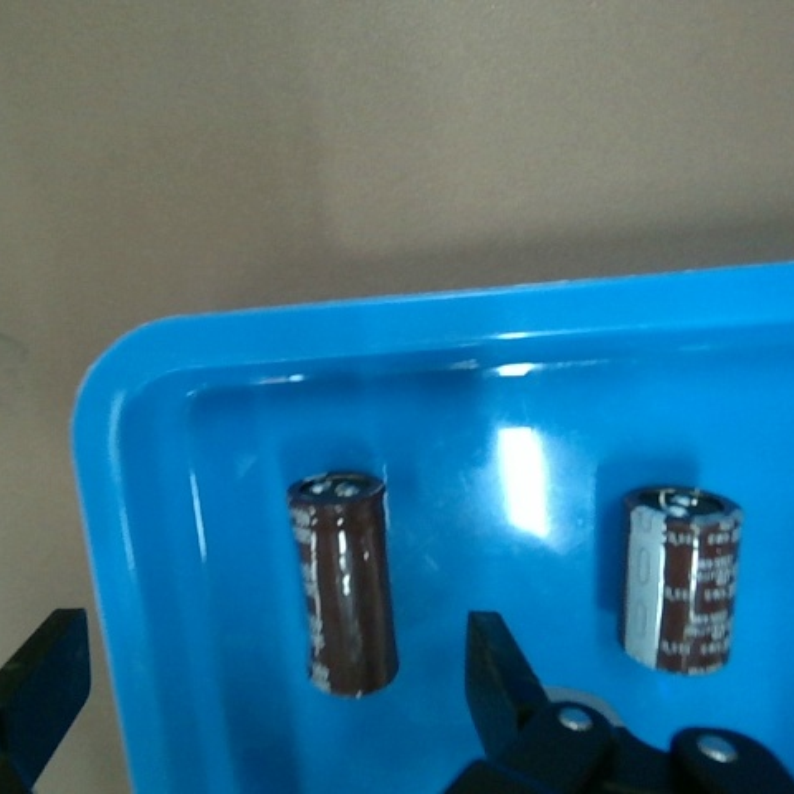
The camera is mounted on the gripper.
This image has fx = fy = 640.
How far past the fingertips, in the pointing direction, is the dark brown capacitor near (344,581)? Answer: Approx. 1.8 centimeters
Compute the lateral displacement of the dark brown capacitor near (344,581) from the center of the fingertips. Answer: Right: 1.8 centimeters
